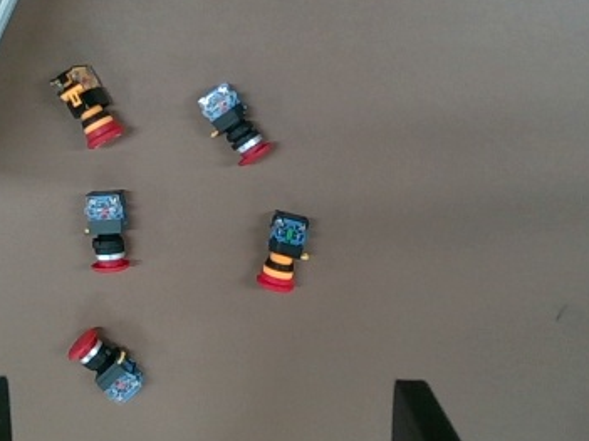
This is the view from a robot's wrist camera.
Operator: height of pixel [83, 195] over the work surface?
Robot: 0.0 cm
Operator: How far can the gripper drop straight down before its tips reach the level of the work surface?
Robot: 48.8 cm
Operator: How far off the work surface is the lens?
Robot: 63.9 cm
